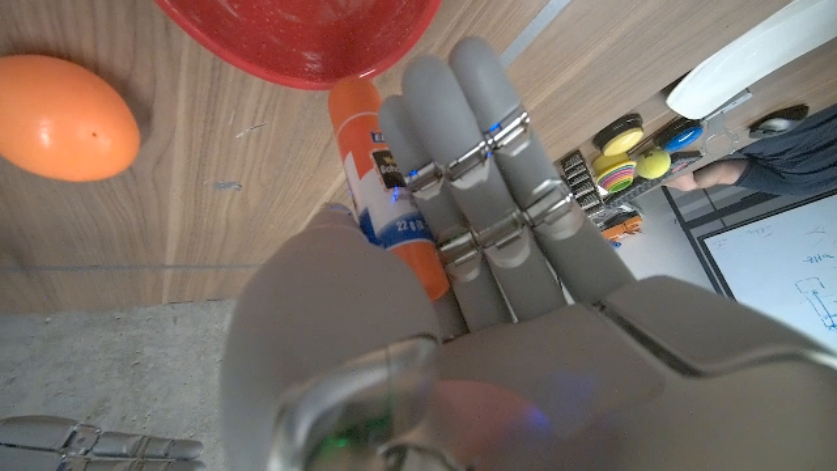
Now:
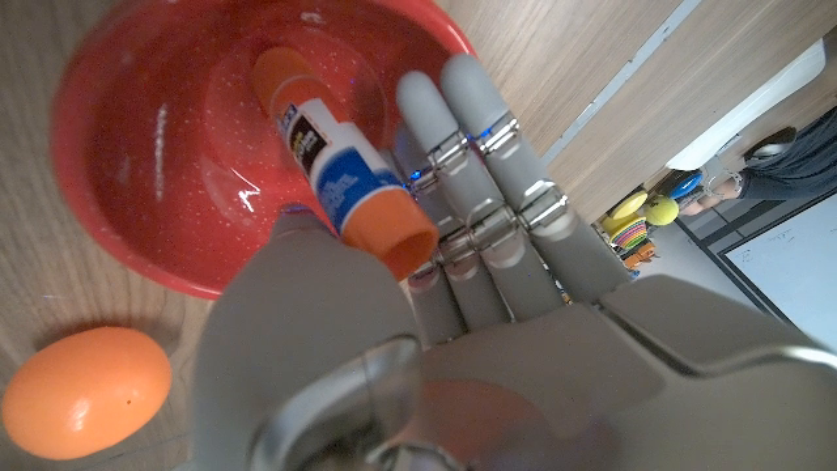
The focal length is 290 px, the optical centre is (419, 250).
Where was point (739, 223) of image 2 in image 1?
[726, 211]
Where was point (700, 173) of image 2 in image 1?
[701, 127]
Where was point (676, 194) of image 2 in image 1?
[672, 147]
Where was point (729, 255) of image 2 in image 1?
[707, 241]
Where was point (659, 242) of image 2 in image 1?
[647, 218]
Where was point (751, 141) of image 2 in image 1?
[760, 111]
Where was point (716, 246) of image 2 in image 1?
[697, 230]
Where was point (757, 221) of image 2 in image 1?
[744, 213]
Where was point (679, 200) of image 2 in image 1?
[674, 158]
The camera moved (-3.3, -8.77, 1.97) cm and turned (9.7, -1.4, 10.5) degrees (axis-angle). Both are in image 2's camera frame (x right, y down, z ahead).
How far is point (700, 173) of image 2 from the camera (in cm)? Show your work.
In image 1: (701, 127)
Lens distortion: small, but non-square pixels can throw off triangulation
Depth ~ 61.3 cm
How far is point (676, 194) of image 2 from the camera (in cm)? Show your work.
In image 1: (672, 147)
Lens distortion: small, but non-square pixels can throw off triangulation
Depth ~ 64.4 cm
